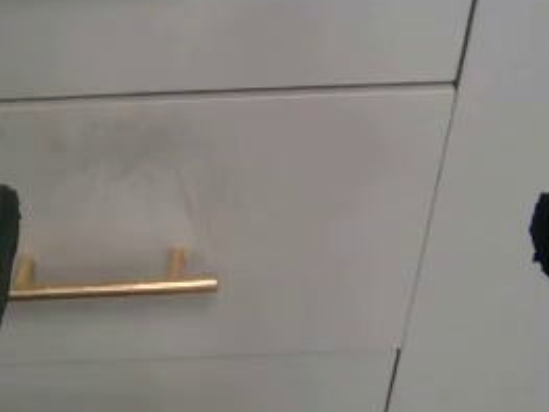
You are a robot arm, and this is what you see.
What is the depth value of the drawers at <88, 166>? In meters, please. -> 0.395 meters
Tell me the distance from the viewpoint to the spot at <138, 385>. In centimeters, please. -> 56.4 centimeters
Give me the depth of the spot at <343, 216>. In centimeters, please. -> 44.6 centimeters
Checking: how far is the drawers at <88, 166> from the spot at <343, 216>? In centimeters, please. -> 16.4 centimeters
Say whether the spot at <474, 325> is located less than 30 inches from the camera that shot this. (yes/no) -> Yes
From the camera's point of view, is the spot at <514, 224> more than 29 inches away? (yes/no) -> No
